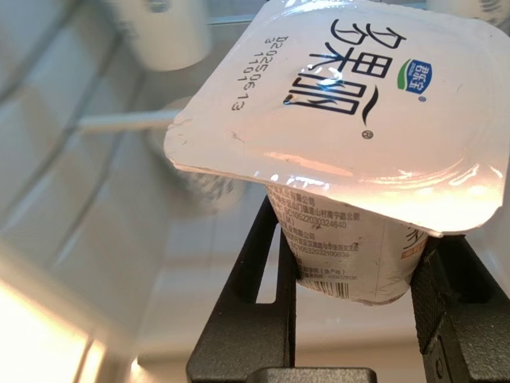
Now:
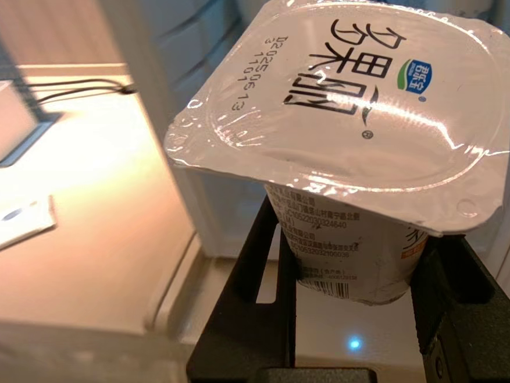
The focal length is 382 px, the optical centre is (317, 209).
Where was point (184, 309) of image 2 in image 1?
out of view
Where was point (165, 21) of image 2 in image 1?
out of view
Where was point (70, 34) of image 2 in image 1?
out of view
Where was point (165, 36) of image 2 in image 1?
out of view
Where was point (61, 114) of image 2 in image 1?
out of view
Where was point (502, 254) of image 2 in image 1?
out of view
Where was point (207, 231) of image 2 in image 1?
[105, 348]
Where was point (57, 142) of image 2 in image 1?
out of view
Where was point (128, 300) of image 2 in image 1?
out of view
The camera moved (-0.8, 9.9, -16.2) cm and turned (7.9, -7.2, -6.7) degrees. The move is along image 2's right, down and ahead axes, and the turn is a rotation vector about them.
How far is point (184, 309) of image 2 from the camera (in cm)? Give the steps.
Match in image 1: out of view, so can't triangulate
Estimated depth ≈ 45.0 cm
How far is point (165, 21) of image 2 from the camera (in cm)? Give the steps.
Match in image 1: out of view, so can't triangulate
Estimated depth ≈ 31.6 cm
